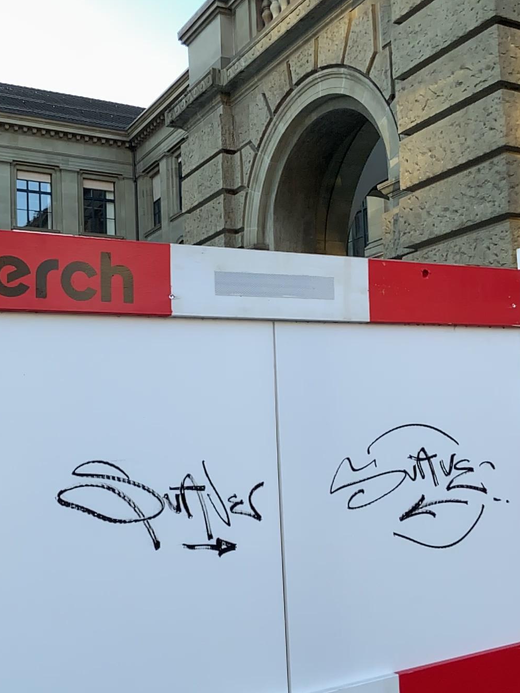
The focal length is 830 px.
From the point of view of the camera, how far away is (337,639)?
1.81 metres

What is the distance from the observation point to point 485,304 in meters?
2.11

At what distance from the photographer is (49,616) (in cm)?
151

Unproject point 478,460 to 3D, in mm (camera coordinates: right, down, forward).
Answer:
(542, 282, 2061)

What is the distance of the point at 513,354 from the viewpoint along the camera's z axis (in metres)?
2.17

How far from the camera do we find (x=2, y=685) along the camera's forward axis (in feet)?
4.77

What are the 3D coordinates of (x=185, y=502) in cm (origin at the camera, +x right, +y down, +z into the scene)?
(-15, 31, 167)

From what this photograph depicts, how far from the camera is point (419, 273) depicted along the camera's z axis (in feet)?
6.57

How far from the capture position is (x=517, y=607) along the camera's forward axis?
6.80 feet

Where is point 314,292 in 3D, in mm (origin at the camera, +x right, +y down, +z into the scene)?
(121, -120, 1842)

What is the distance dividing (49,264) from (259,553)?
2.40 ft

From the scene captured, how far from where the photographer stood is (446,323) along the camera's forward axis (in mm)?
2042

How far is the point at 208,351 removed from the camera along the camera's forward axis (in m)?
1.73

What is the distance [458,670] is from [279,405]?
30.3 inches

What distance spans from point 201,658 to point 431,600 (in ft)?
1.96

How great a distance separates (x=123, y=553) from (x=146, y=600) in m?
0.10

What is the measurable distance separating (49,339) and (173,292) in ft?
0.90

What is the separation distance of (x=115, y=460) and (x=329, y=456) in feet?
1.64
